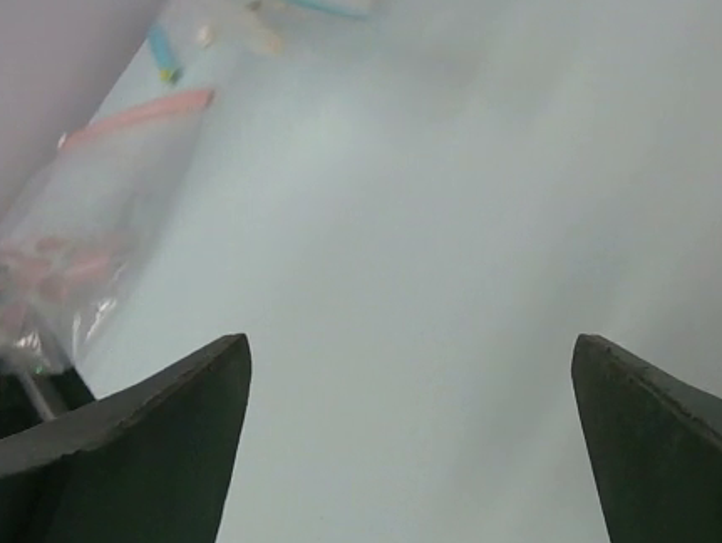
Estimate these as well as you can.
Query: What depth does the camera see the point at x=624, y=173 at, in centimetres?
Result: Approx. 32.8 cm
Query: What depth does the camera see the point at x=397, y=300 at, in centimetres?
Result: Approx. 38.5 cm
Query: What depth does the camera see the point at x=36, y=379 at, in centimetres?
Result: Approx. 55.2 cm
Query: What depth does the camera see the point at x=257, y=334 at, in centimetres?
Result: Approx. 44.2 cm
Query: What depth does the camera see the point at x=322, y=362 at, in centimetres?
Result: Approx. 40.2 cm
